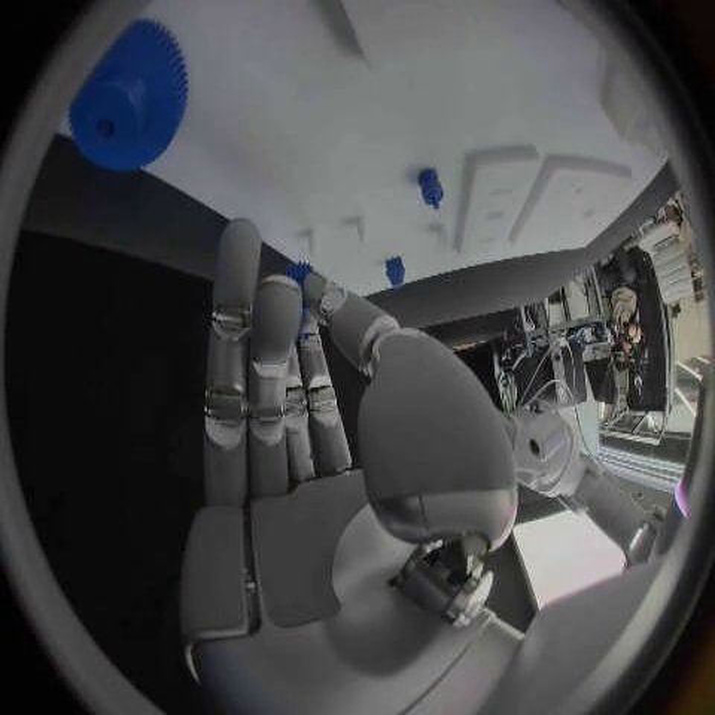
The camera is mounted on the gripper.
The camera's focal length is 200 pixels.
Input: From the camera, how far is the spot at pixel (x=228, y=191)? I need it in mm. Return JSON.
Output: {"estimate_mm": 93}
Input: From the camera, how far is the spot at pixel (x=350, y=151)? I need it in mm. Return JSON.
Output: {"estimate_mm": 88}
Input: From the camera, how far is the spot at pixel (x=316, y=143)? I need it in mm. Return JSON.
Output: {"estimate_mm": 81}
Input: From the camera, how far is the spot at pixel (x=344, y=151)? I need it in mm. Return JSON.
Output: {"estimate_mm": 88}
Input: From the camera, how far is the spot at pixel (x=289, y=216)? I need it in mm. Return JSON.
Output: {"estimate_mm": 129}
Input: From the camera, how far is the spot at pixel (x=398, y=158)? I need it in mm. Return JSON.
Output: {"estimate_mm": 94}
